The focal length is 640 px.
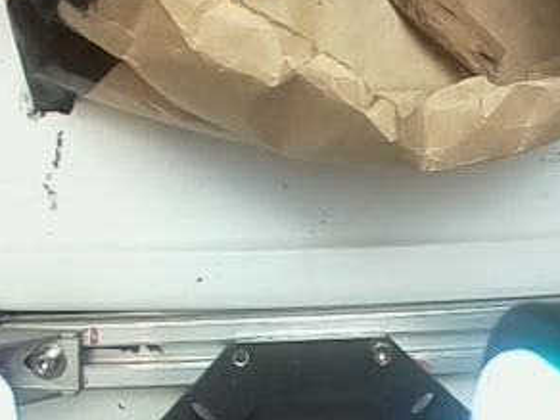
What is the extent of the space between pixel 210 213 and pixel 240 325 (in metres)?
0.06

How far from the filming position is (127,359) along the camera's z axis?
0.31m

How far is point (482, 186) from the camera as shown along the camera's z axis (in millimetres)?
310

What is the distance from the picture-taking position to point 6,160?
30.1 centimetres

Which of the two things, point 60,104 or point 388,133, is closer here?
point 388,133

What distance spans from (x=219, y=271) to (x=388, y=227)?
8.3 centimetres

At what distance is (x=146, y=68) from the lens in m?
0.20

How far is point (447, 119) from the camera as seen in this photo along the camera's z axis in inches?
7.62

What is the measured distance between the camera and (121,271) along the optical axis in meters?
0.30

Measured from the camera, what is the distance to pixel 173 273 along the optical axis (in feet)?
1.00

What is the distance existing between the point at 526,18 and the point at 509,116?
0.13 meters

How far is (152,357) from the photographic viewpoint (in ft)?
1.01

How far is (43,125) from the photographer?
0.30m

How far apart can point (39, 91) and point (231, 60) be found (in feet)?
0.50

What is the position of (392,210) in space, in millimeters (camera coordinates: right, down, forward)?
(54, 0, 309)

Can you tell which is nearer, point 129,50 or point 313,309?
point 129,50

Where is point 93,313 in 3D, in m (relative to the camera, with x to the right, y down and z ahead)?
(-0.090, 0.051, 0.308)

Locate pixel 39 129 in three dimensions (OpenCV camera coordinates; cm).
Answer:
(-11.8, -3.9, 30.2)

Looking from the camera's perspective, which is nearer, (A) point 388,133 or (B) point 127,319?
(A) point 388,133

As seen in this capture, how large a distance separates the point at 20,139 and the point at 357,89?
0.624ft

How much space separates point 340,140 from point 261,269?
0.12m
